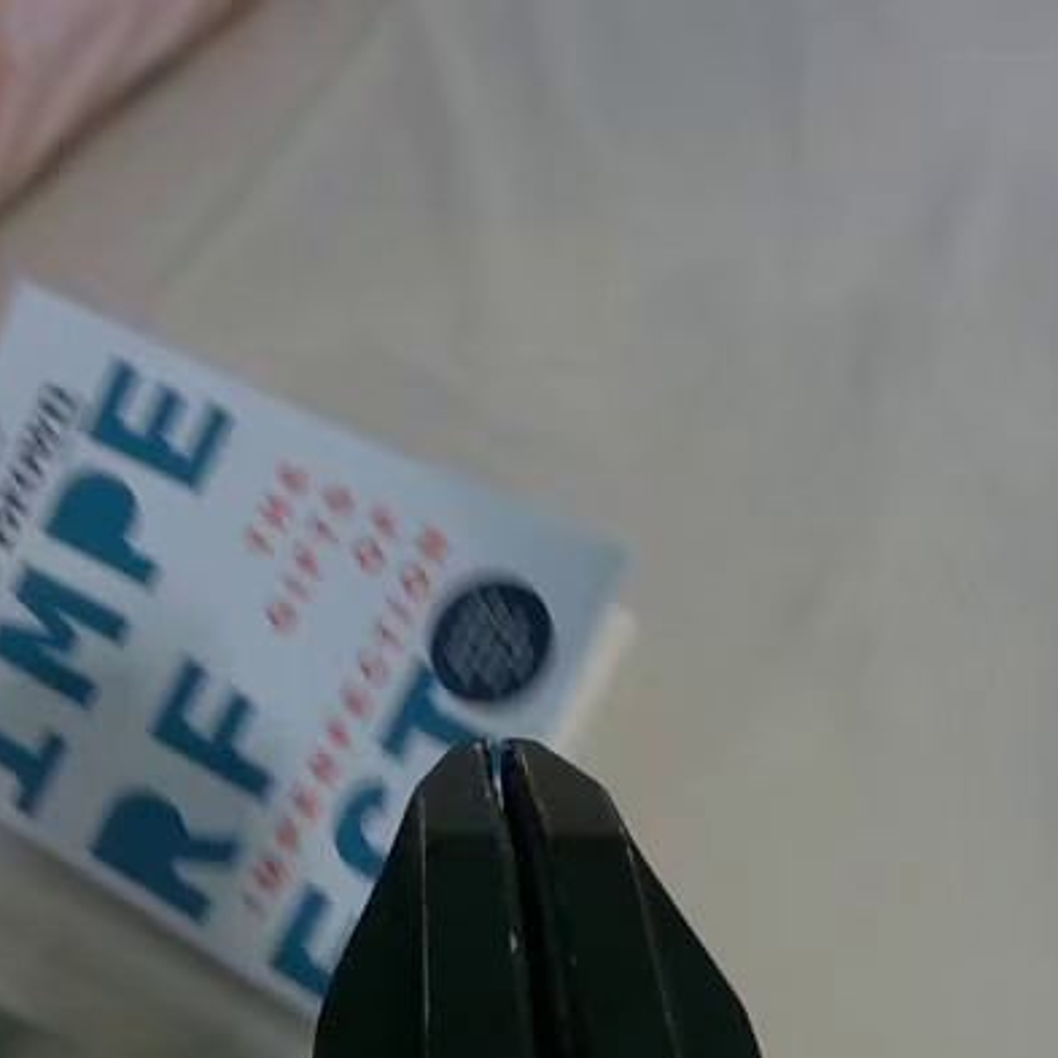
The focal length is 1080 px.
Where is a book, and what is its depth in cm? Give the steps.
Location: (192, 631)
Endpoints: (116, 893), (332, 426)
Size in the image = sqrt((332 - 116)^2 + (893 - 426)^2) = 515 px
Actual size: about 14.5 cm
Distance from the camera = focal length * actual size / size in the image = 1080 * 14.5 / 515 = 30.4 cm
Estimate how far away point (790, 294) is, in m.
0.40
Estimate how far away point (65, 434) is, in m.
0.32
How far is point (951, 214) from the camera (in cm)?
42.7
